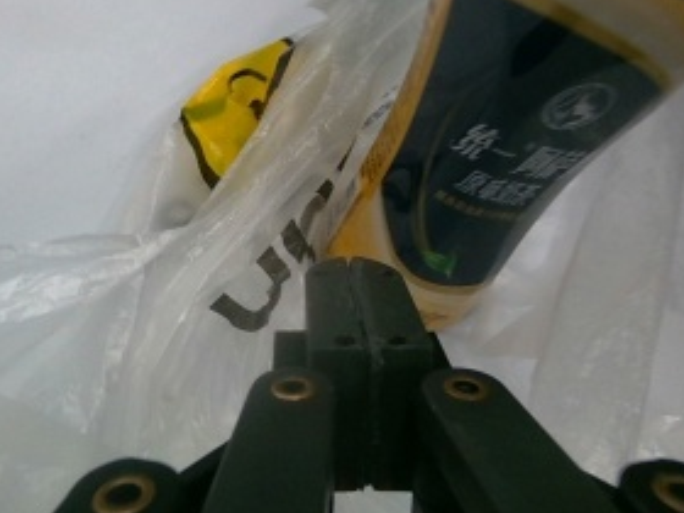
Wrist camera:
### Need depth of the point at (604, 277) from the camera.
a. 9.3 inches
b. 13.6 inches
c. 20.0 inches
a.

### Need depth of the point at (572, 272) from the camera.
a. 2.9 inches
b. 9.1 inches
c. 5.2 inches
b.

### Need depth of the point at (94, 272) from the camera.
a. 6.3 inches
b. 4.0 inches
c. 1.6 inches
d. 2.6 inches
a.

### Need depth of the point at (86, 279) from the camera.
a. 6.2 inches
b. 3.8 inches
a.

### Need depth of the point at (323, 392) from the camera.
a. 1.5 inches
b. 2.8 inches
b.

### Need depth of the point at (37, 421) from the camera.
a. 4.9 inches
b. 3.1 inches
a.

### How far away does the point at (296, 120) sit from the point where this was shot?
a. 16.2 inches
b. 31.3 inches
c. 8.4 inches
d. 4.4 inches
c.

